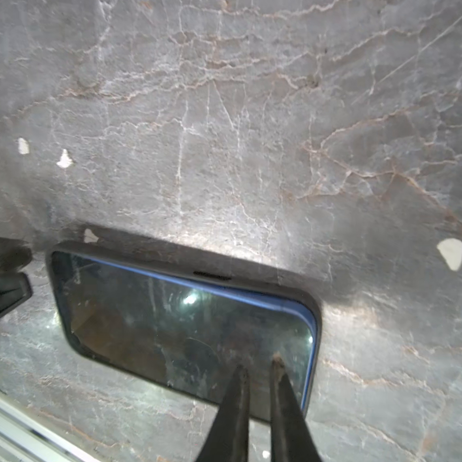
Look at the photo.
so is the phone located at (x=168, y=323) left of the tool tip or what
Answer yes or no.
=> Yes
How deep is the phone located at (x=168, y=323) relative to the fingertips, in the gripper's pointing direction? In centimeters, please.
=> Something like 4.3cm.
